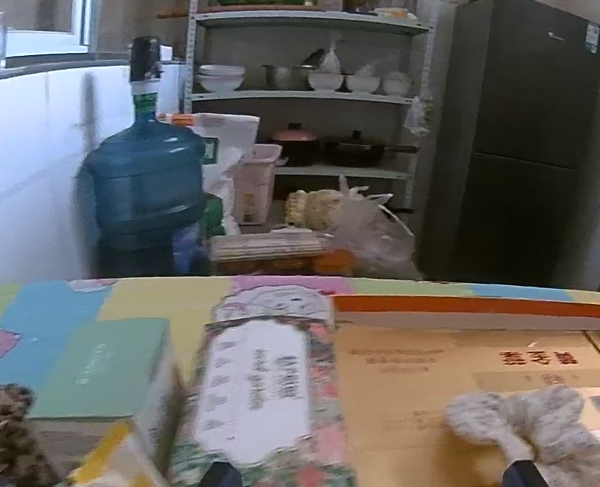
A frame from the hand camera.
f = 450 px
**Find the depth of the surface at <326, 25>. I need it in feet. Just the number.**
6

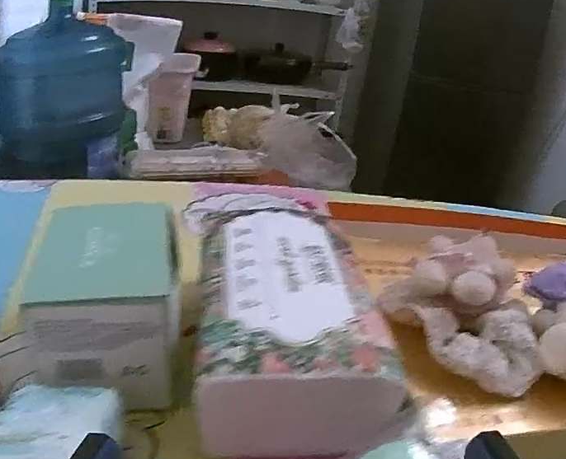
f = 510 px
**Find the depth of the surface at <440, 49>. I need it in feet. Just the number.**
6

